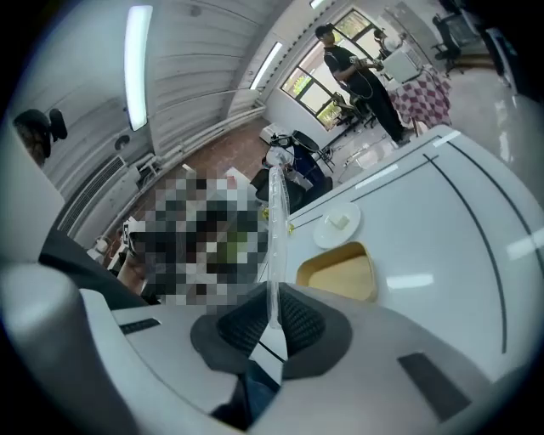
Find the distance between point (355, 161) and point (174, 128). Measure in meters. ~3.551 meters.
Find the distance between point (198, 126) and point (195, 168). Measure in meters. ~1.163 meters.
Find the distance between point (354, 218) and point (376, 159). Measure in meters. ~2.174 meters.
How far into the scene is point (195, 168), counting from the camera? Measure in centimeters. ~233.8 centimeters.
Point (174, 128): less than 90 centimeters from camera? Nope.
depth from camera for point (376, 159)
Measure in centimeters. ~162.2 centimeters.
